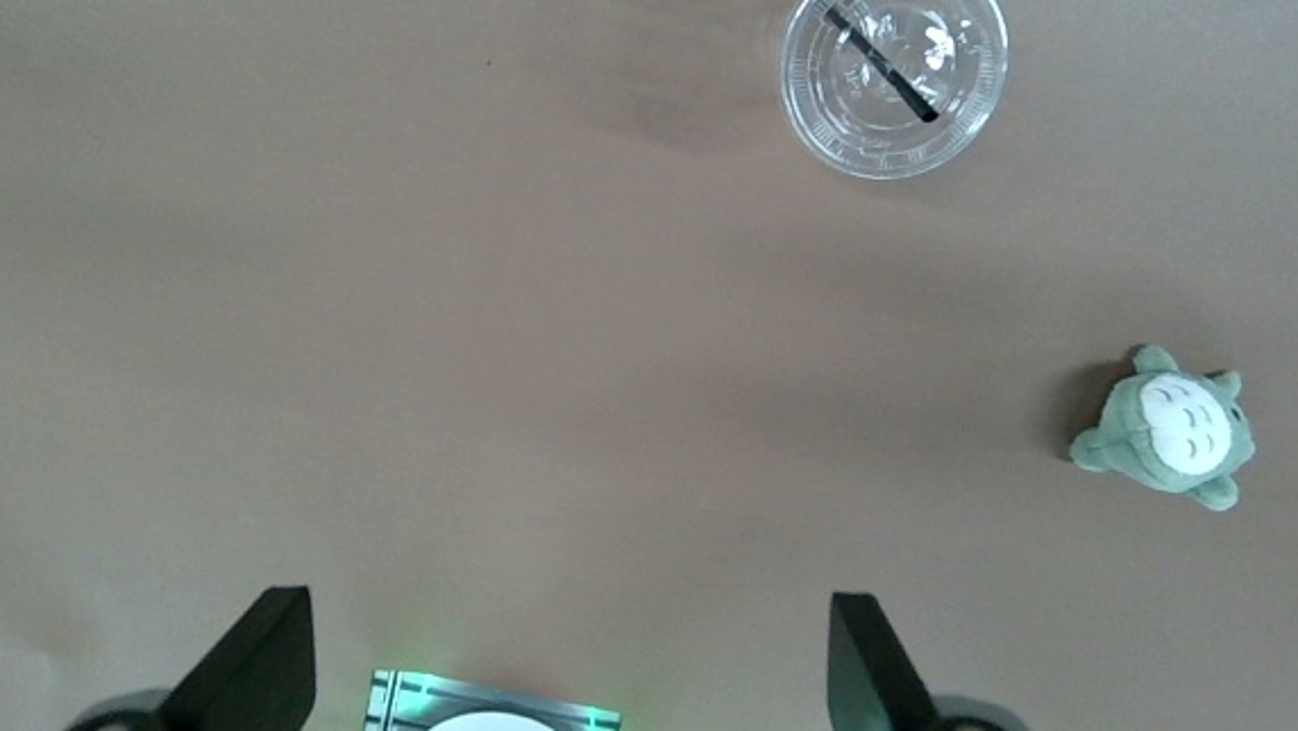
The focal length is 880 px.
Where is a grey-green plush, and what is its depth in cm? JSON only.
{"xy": [1167, 434], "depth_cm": 53.2}
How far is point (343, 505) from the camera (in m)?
0.621
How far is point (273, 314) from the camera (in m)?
0.568
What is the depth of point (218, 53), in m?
0.510
